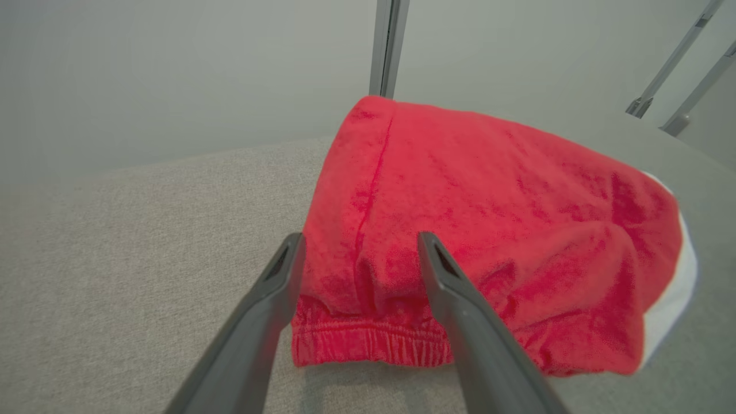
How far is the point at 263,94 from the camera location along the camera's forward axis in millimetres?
532

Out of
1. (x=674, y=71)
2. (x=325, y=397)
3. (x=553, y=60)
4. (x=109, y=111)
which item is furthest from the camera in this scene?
(x=674, y=71)

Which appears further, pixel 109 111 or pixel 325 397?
pixel 109 111

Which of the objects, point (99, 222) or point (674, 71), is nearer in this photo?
point (99, 222)

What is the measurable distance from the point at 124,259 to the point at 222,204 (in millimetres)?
81

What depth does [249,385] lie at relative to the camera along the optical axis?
6.1cm

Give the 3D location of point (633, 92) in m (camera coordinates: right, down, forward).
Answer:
(0.924, -0.374, 0.949)

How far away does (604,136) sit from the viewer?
0.431 m

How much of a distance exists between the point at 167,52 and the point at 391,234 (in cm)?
51.5

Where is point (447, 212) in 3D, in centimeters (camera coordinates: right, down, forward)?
(3.4, 0.5, 12.3)

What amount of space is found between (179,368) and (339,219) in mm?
134

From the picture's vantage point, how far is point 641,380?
6.81 inches

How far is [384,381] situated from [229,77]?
0.523 metres

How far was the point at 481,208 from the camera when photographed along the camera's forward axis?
12.7 cm

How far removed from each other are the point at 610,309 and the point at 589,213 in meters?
0.046

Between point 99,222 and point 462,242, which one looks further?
point 99,222

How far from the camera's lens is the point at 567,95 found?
2.792ft

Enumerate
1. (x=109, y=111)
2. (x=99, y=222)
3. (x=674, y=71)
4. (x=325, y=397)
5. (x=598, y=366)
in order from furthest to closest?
(x=674, y=71) > (x=109, y=111) > (x=99, y=222) > (x=325, y=397) > (x=598, y=366)

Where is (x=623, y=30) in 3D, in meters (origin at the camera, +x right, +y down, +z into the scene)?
(0.697, -0.464, 0.738)

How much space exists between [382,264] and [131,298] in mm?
183

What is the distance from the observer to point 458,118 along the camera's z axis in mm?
148

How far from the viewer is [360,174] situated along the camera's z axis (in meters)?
0.124

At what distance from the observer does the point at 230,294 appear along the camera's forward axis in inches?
7.49
